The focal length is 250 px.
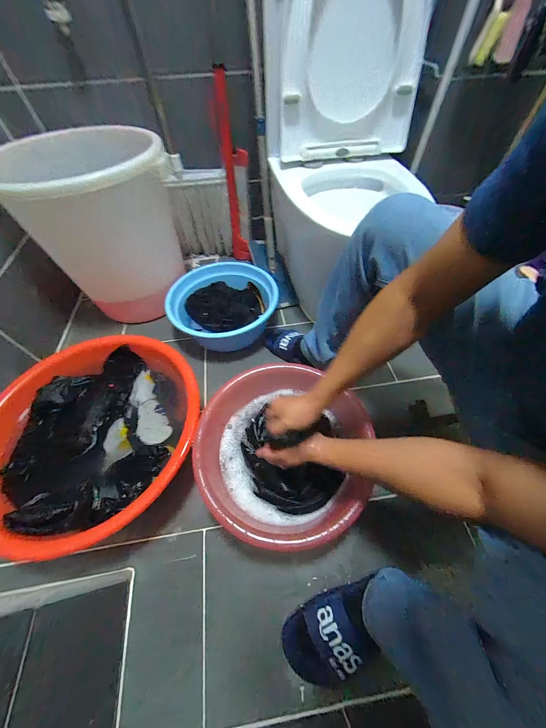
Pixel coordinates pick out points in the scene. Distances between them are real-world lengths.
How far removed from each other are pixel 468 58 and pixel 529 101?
0.882ft

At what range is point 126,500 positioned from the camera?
532mm

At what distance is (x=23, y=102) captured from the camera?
0.889 metres

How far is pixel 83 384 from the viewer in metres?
0.706

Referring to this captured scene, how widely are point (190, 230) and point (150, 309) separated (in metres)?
0.459

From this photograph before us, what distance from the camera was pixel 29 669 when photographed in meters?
0.386

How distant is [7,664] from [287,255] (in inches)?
53.97

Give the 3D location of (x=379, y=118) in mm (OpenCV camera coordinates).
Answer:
(316, -731, 756)

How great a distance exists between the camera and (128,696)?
46.1 cm

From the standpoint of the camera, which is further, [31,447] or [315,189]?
[315,189]

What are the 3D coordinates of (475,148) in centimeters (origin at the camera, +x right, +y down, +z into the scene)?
(67.2, -71.8, 84.4)

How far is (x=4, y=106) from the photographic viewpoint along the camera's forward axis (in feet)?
2.844

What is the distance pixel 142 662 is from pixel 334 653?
36.6 centimetres

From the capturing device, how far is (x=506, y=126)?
0.806 metres

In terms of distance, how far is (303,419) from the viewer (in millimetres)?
445

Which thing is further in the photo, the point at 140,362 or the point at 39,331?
the point at 39,331

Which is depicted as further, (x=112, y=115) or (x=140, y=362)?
(x=112, y=115)

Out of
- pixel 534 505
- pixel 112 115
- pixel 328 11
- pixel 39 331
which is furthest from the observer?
pixel 112 115

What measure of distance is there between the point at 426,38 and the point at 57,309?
149.1 centimetres

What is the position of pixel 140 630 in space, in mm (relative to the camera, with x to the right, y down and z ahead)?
(-269, 542, 516)

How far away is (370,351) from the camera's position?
41.1 centimetres

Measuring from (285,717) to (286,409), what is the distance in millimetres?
531

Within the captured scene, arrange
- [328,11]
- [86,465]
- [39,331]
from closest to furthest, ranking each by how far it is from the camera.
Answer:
1. [86,465]
2. [328,11]
3. [39,331]
